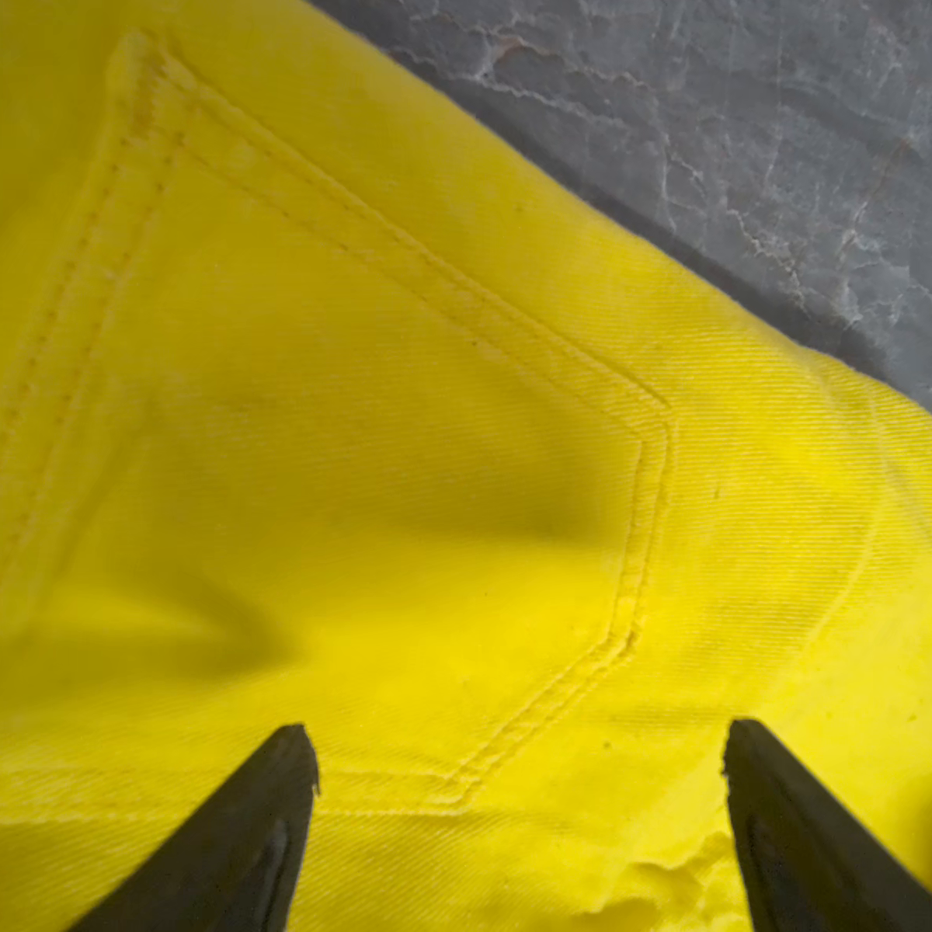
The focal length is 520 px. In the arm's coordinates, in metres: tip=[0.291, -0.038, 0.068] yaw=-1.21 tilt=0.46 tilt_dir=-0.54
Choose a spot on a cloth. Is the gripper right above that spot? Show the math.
Cloth: at (248, 425)
Going straight down, the gripper lands at: (457, 661)
Gap right in the image ≈ -0.040 m
Gap up in the image ≈ 0.056 m
Image right, in the arm's axes = (cos(yaw), sin(yaw)) = (cos(-1.21), sin(-1.21)) = (0.353, -0.936)
Image up, in the arm's axes = (-sin(yaw), cos(yaw)) = (0.936, 0.353)
Move = gap right × image right + gap up × image up = -0.040 × (0.353, -0.936) + 0.056 × (0.936, 0.353) = (0.038, 0.057) m
New position = tip + move = (0.291, -0.038) + (0.038, 0.057) = (0.329, 0.019) m
Length of the move = √(0.038² + 0.057²) = 0.069 m
Lined up (within 0.02 m)? 0.069 ≥ 0.02, so no
